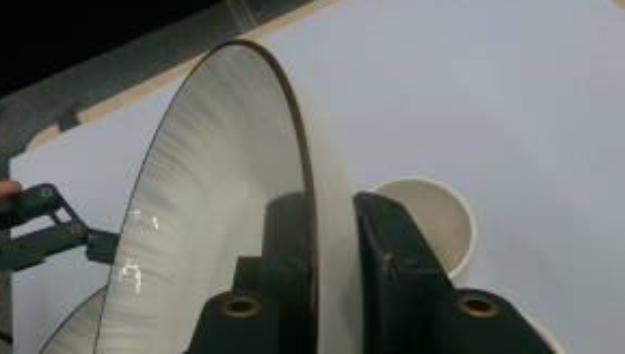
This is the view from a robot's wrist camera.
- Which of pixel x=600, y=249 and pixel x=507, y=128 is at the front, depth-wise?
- Pixel x=600, y=249
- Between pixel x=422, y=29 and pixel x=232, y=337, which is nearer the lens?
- Pixel x=232, y=337
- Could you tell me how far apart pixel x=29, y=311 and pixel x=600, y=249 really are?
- 377 millimeters
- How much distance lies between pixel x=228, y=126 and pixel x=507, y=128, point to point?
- 224 millimeters
